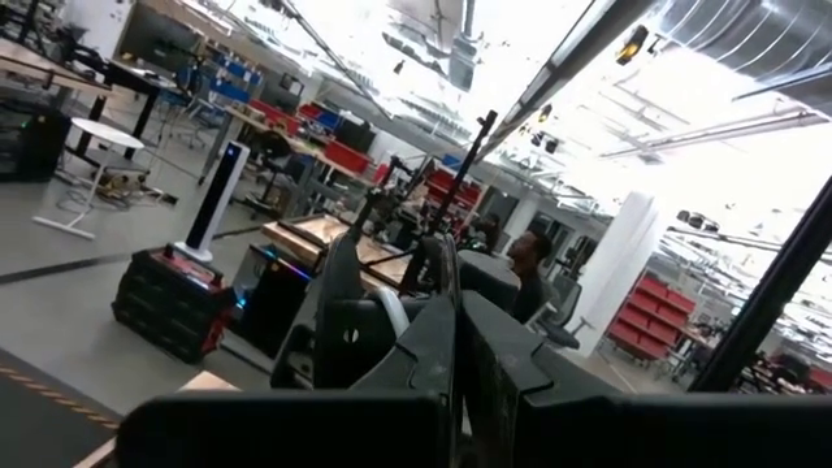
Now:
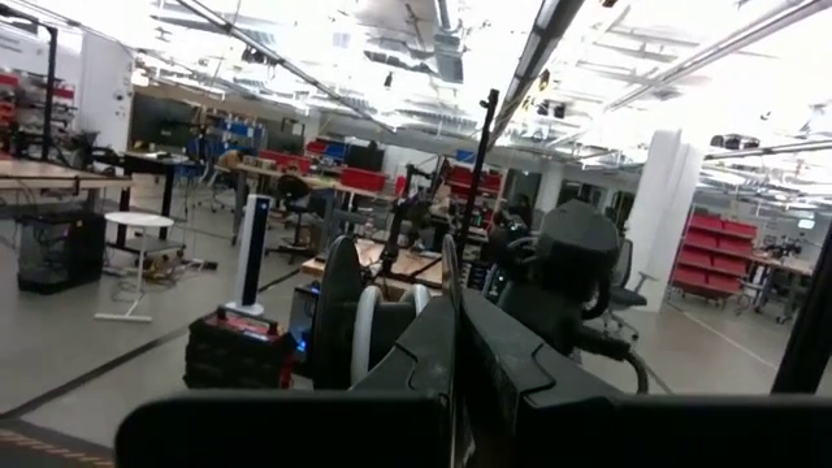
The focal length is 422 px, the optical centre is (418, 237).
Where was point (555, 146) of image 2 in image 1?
[539, 177]
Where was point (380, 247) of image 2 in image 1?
[344, 228]
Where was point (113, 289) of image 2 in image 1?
[61, 196]
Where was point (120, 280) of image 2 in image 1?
[70, 188]
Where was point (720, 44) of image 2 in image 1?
[709, 130]
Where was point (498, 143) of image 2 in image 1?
[486, 159]
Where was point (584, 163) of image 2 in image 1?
[560, 201]
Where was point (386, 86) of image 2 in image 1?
[395, 72]
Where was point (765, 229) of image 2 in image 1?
[702, 307]
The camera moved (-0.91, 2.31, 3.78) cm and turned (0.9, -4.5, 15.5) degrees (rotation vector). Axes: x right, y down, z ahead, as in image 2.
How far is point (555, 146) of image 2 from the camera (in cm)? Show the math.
Match in image 1: (539, 177)
Lens distortion: small
Corrected for the turn = (539, 177) rotated by (-0.9, 4.5, -15.5) degrees = (555, 147)
Parallax in y = 147 - 146 = 1 px, too small to triangulate
Estimated depth: about 535.4 cm
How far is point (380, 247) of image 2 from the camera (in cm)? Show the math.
Match in image 1: (344, 228)
Lens distortion: small
Corrected for the turn = (344, 228) rotated by (-0.9, 4.5, -15.5) degrees = (379, 250)
Parallax in y = 250 - 247 = 3 px, too small to triangulate
Estimated depth: about 292.1 cm
